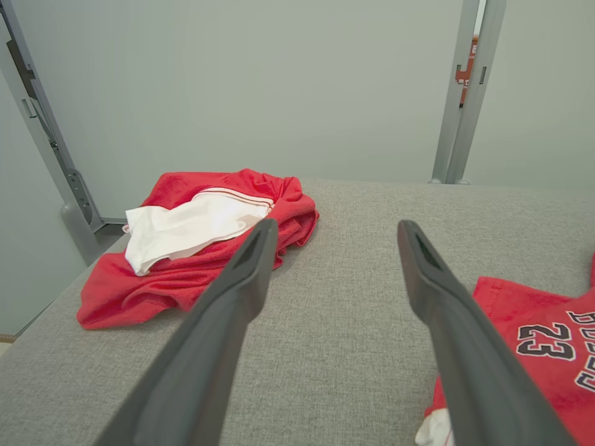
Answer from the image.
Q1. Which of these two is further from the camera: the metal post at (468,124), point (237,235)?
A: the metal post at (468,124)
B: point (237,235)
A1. A

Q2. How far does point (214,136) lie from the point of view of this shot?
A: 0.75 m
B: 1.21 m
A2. A

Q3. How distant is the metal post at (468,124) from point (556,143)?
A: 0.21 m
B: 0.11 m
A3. A

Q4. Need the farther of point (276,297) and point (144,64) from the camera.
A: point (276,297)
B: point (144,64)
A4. B

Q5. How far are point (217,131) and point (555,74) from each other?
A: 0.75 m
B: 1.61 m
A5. A

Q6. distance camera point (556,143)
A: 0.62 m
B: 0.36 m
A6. A

